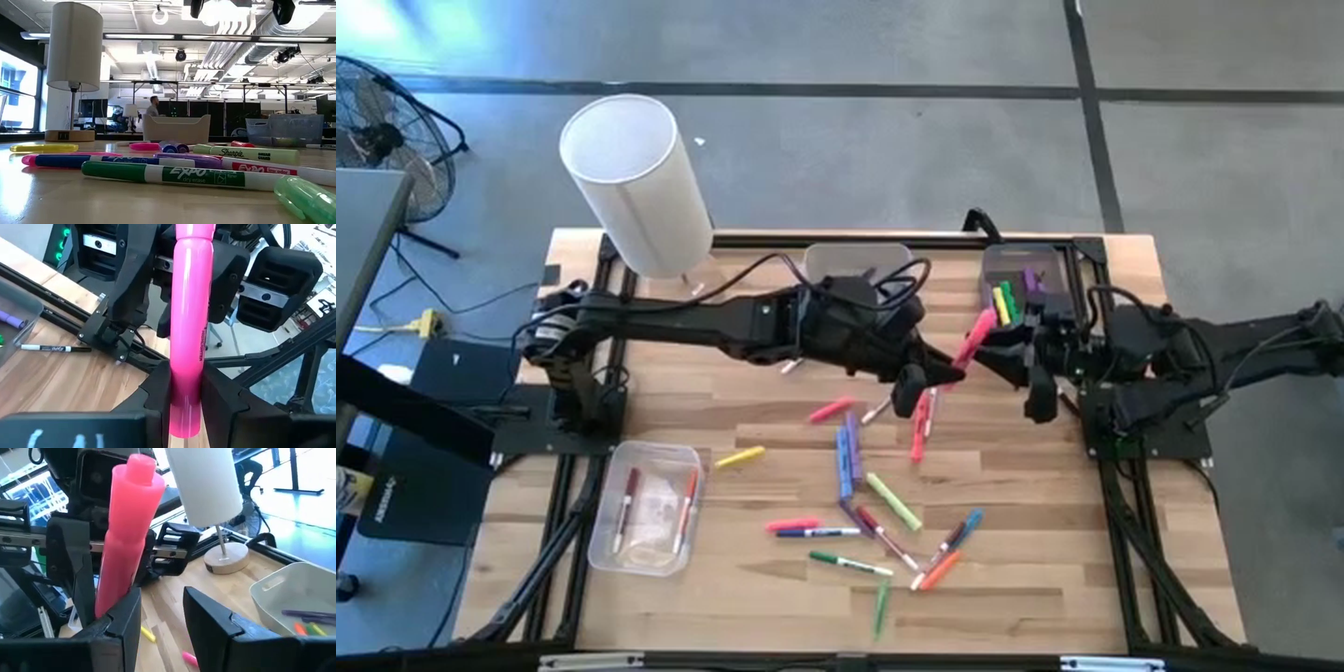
Current distance from fingertips to the barrel at (125, 529) in m? Answer: 0.050
